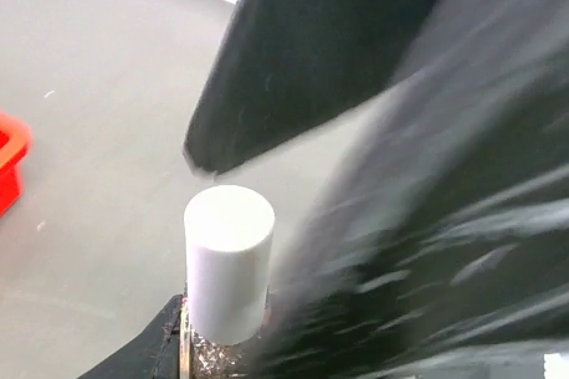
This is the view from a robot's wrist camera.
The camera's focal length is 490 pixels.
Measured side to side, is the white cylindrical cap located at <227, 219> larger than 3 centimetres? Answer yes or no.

no

